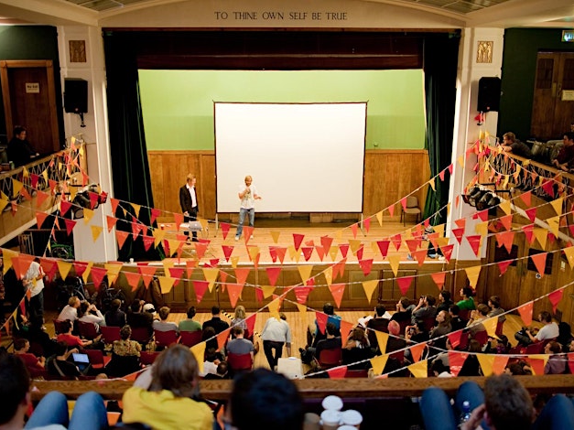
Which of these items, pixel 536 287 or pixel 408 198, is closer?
pixel 536 287

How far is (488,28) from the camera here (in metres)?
10.4

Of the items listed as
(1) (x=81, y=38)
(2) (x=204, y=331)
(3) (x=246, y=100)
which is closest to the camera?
(2) (x=204, y=331)

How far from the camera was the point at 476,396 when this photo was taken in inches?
97.1

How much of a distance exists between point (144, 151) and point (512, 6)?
21.8ft

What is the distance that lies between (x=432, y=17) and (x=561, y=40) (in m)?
3.24

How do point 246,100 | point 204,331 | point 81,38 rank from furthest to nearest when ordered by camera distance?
point 246,100 > point 81,38 > point 204,331

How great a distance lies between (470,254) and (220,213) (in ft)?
17.0

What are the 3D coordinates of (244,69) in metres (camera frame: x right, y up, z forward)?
(-0.74, 2.57, 11.04)

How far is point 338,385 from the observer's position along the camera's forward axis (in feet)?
8.57

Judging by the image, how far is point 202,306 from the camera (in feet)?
36.6

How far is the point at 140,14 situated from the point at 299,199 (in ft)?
16.1

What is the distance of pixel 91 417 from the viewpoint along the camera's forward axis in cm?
239

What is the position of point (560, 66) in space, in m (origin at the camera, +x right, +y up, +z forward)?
(5.38, 2.92, 12.29)

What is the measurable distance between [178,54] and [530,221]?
6524 mm

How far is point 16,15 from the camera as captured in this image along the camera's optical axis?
318 inches

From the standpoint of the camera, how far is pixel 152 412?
221 cm

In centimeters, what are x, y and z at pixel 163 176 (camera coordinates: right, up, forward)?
(-268, 84, 1362)

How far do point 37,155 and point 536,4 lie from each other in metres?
7.38

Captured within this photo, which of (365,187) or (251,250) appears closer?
(251,250)

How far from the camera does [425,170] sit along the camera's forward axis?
13718 mm

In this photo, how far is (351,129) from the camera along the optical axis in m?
12.8
